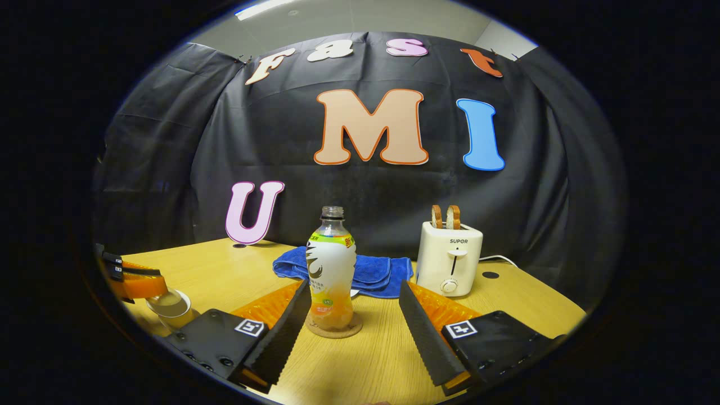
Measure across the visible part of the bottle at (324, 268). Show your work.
Real span ≈ 4.9 cm
Endpoints: (307, 268), (354, 268)
Span in the image = 354 - 307 = 47 px
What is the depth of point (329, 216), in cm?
18.1
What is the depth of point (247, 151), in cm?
58.5
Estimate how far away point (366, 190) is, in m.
0.48
